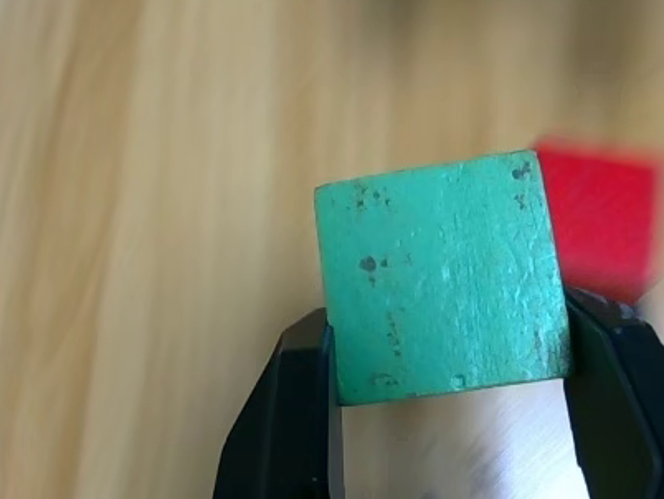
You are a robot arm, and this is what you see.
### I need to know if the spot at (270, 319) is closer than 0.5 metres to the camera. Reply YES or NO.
YES.

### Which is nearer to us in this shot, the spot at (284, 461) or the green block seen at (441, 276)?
The spot at (284, 461).

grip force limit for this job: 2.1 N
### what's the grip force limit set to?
2.1 N

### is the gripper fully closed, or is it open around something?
partly open, gripping a block

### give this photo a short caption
gripper holding a painted block

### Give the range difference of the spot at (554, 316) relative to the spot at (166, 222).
-0.148 metres.

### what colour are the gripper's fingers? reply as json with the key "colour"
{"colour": "black"}

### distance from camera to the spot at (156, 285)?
0.250 metres.

